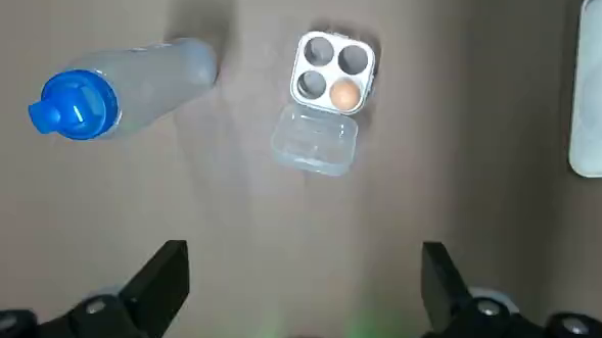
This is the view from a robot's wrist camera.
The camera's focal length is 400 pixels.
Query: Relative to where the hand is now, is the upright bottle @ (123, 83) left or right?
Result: left
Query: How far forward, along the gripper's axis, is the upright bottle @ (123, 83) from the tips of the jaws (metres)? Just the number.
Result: 0.221
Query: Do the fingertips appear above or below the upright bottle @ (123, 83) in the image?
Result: below
